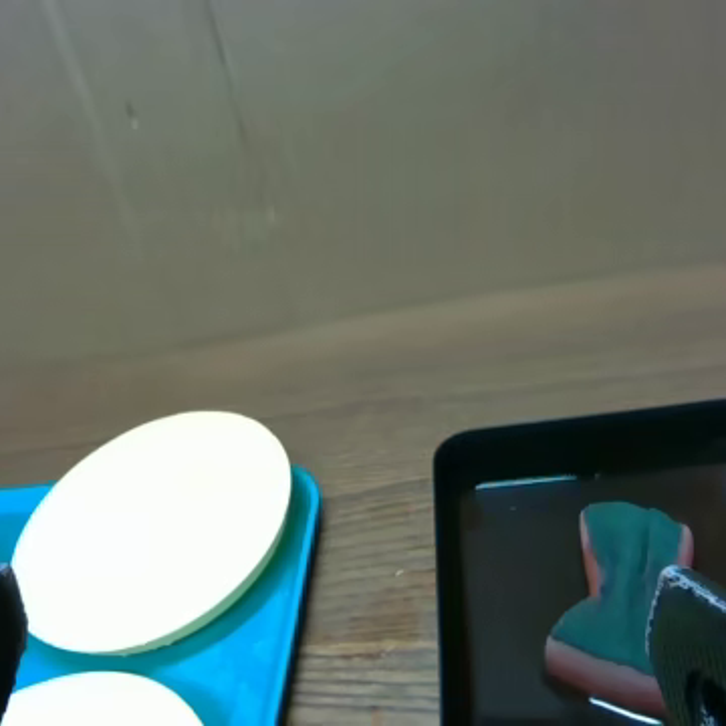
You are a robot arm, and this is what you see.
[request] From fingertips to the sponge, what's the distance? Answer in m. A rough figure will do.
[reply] About 0.26 meters.
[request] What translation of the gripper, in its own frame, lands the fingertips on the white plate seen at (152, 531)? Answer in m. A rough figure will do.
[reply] Move 0.12 meters to the left, 0.21 meters down and 0.27 meters forward.
